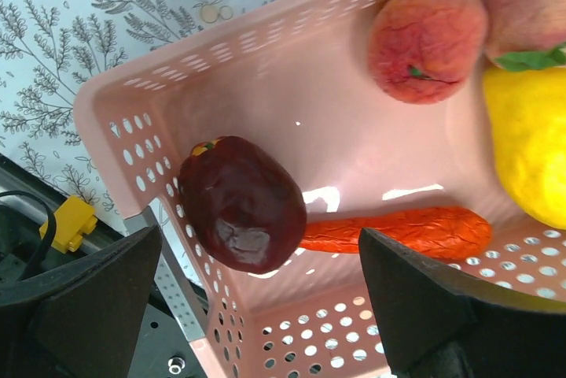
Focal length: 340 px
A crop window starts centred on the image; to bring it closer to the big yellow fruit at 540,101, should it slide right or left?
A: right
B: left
A
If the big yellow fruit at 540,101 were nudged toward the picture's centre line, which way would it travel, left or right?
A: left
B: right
A
